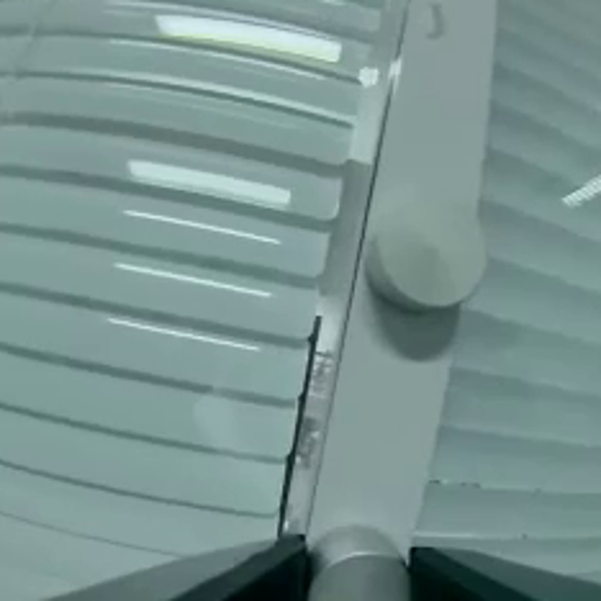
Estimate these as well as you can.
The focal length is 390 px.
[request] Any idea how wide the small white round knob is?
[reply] 1.3in
